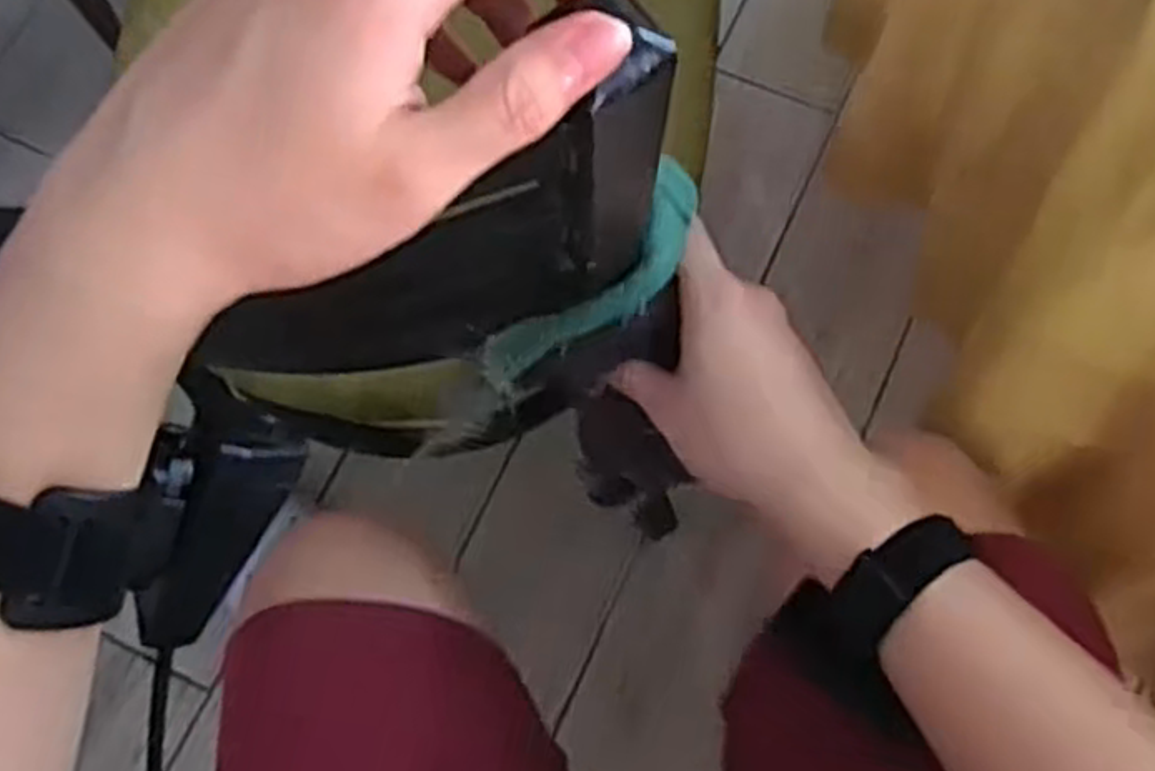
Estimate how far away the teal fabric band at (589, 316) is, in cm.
50.2
